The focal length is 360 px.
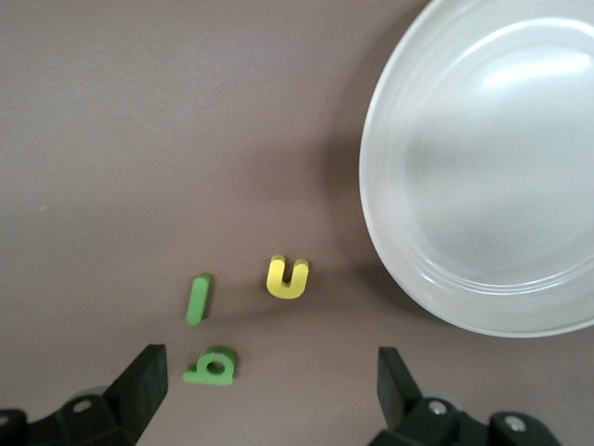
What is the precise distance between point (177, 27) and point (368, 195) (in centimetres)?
13.0

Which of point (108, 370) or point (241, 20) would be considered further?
point (108, 370)

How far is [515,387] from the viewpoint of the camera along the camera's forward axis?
0.804 feet

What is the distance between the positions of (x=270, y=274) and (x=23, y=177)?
0.151 meters

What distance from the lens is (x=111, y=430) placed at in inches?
3.59

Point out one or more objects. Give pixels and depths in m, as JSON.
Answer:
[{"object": "beige plate", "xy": [483, 177], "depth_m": 0.200}]

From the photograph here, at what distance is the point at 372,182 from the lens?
0.602 feet

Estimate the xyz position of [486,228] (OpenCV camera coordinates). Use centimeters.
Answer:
(10.9, 0.2, 20.8)

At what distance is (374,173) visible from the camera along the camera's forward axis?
0.605ft

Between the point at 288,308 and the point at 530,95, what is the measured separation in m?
0.182

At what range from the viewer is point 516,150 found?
197 mm

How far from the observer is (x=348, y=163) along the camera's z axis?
202 mm

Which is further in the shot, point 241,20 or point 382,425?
point 382,425

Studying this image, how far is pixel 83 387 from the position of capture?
24.1cm

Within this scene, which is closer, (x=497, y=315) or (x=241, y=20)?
(x=241, y=20)

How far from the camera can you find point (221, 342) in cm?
23.3

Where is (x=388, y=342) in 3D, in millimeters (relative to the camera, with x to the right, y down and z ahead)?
(58, 77, 234)

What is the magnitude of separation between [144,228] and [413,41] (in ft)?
0.574
